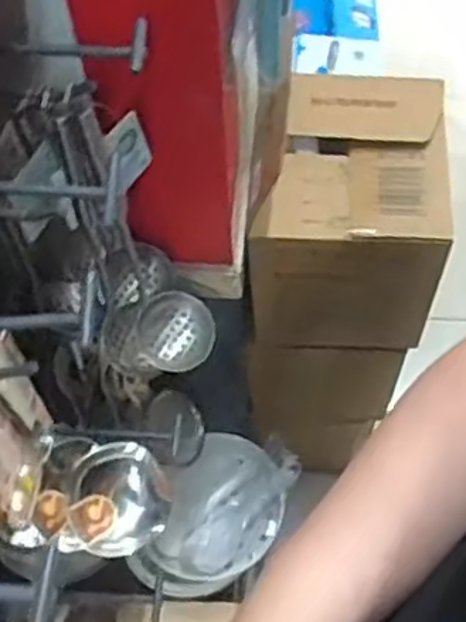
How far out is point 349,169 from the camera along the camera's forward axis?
889mm

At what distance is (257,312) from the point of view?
1009mm

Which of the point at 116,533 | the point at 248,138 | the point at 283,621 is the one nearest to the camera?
the point at 283,621

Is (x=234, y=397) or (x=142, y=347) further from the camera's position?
(x=234, y=397)

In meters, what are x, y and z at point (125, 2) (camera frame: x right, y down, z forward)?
(-0.086, -0.248, 0.683)

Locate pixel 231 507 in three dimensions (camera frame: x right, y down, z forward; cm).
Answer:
(-0.1, 29.1, 125.3)

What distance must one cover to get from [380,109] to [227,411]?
20.39 inches

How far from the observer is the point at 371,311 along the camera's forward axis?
972 mm

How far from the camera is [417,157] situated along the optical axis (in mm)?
880

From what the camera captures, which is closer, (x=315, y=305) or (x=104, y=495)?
(x=104, y=495)

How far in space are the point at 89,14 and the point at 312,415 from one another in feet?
2.460

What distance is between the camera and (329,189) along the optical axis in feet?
2.853

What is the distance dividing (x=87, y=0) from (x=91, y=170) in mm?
201

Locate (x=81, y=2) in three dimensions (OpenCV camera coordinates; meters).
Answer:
(-0.122, -0.249, 0.688)

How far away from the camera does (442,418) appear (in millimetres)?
468

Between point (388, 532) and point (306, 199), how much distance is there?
1.550ft

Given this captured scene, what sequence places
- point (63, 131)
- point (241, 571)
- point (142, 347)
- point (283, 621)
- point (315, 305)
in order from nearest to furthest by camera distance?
1. point (283, 621)
2. point (63, 131)
3. point (142, 347)
4. point (315, 305)
5. point (241, 571)

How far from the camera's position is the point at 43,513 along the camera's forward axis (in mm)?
623

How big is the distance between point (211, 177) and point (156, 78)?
0.125 meters

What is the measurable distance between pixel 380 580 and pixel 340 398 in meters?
0.795

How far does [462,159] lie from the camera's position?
1802mm

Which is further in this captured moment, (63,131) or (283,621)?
(63,131)

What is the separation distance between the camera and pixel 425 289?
0.930 meters
